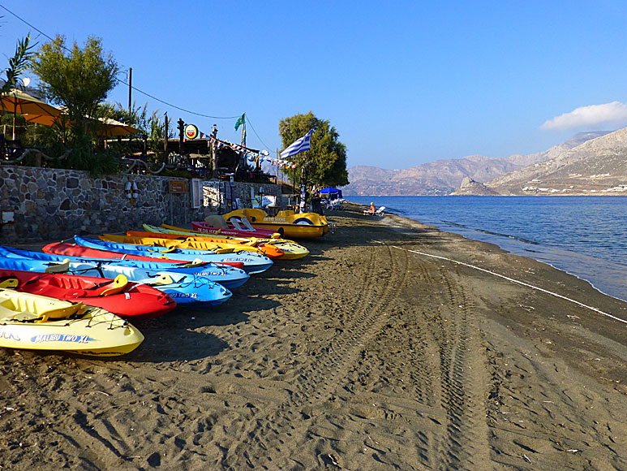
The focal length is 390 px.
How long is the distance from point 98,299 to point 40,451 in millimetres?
2791

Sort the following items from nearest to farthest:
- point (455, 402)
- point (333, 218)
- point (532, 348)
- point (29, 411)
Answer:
point (29, 411) → point (455, 402) → point (532, 348) → point (333, 218)

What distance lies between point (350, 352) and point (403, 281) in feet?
17.2

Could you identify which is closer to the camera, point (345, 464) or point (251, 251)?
point (345, 464)

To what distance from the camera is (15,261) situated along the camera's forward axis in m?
6.75

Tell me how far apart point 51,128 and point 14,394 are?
13555 millimetres

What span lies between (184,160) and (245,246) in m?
13.1

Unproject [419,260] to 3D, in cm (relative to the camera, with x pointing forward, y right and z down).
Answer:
(1372, 372, 87)

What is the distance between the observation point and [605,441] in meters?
3.75

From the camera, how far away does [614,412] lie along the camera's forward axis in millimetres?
4312

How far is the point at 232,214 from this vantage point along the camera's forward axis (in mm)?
14814

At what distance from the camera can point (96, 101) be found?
15.6m

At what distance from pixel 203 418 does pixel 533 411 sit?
341 centimetres

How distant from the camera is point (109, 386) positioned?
405cm

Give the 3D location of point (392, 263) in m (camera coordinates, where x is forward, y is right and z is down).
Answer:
(12.82, 2.60, 0.92)

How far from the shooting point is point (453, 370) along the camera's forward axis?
5048 mm

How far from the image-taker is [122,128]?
51.6 ft

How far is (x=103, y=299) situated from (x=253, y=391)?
9.28 feet

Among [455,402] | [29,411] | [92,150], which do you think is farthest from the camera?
[92,150]

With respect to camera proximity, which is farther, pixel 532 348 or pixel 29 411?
pixel 532 348

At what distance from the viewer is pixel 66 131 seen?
13813mm

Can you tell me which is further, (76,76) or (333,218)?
(333,218)

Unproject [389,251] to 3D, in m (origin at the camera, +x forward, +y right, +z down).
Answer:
(15.43, 3.00, 0.63)
